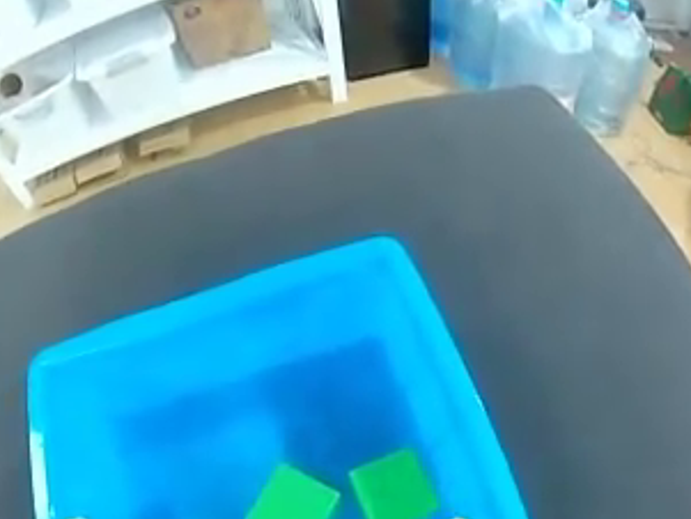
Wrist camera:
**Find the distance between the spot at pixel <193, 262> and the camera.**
0.292 meters

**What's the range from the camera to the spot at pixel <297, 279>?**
0.190 meters

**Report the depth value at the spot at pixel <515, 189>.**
0.315 meters

